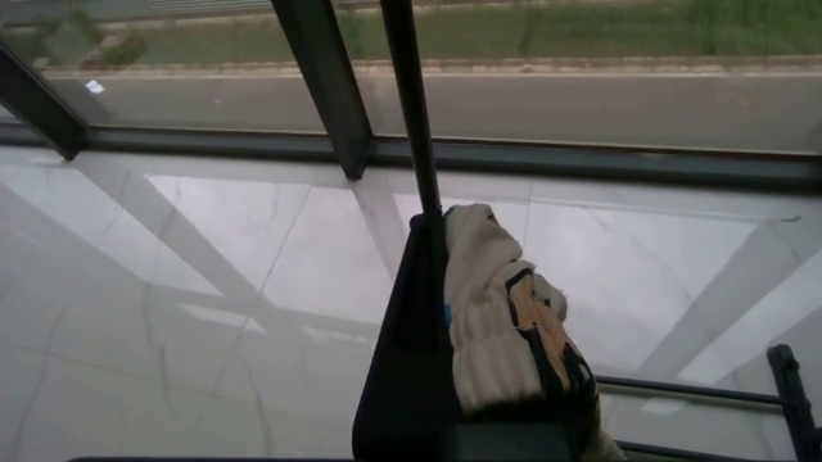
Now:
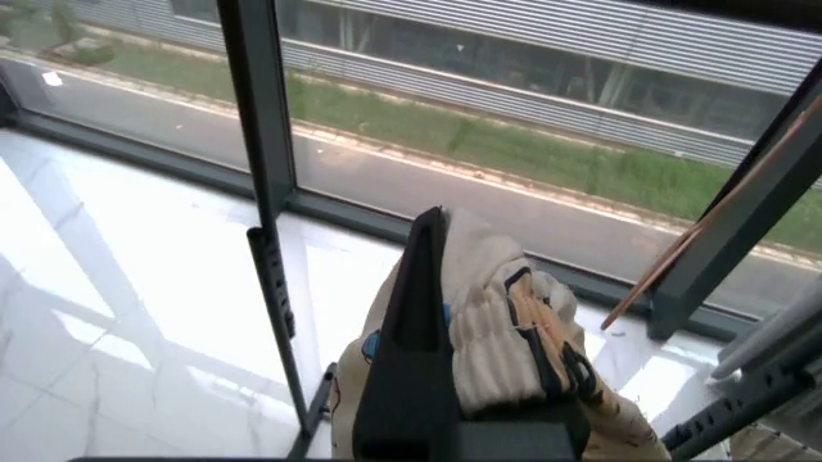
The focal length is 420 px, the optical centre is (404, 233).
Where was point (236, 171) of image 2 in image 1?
[307, 135]
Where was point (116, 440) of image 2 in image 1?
[288, 430]
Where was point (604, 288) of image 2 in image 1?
[763, 166]
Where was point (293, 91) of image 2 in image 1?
[348, 31]
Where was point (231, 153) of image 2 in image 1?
[296, 117]
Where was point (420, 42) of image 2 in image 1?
out of view
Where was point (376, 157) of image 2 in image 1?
[458, 79]
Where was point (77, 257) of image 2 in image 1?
[189, 262]
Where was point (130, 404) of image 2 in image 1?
[288, 394]
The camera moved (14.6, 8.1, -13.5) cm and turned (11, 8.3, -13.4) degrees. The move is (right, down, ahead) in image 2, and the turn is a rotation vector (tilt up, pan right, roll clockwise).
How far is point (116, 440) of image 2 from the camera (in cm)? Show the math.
Match in image 1: (288, 430)
Lens distortion: small
Without the rotation = (288, 430) rotated by (-11, -8.3, 13.4) degrees = (139, 508)
Parallax in y = 508 - 440 = 68 px
Pixels from centre = 508 - 233 = 275 px
Depth = (focal length * move down - pixels from centre * move ahead) / parallax = (420 * 8.1 - 275 * (-13.5)) / 68 = (3402 - (-3712.5)) / 68 = 7114.5 / 68 = 104.6 cm
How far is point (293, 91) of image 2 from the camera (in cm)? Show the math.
Match in image 1: (348, 31)
Lens distortion: small
Without the rotation = (348, 31) rotated by (-11, -8.3, 13.4) degrees = (329, 106)
Parallax in x = 329 - 293 = 36 px
Pixels from centre = 329 - 404 = -75 px
Depth = (focal length * move right - pixels from centre * move ahead) / parallax = (420 * 14.6 - (-75) * (-13.5)) / 36 = (6132 - 1012.5) / 36 = 5119.5 / 36 = 142.2 cm
